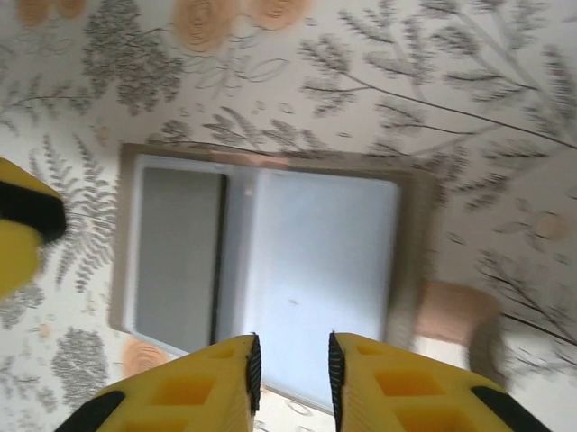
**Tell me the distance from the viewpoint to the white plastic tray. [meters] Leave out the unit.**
0.162

